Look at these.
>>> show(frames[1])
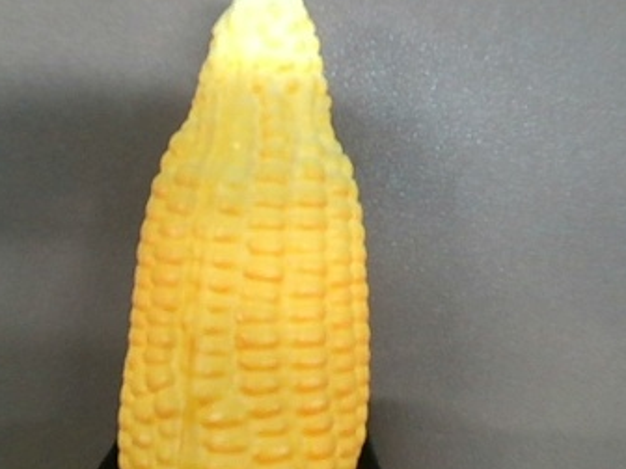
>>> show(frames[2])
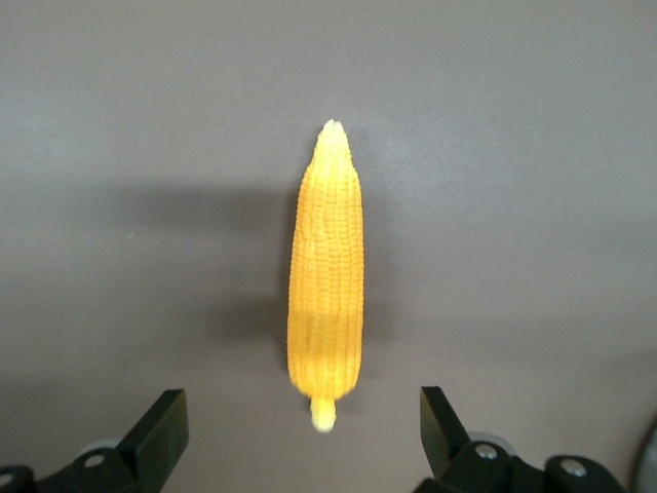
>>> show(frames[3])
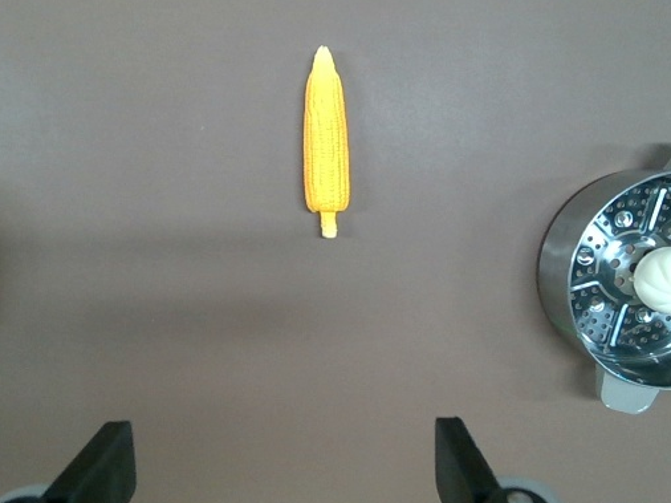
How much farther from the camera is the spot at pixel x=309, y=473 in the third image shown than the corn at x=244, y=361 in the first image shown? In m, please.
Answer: 0.537
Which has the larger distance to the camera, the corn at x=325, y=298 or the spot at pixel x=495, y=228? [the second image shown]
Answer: spot at pixel x=495, y=228
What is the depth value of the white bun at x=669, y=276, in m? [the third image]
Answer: 0.577
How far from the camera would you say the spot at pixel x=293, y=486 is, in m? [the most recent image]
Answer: 0.656
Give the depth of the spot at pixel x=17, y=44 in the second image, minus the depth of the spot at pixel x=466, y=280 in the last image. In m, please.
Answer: -0.355
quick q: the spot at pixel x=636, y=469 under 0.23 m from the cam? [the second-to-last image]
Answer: nope
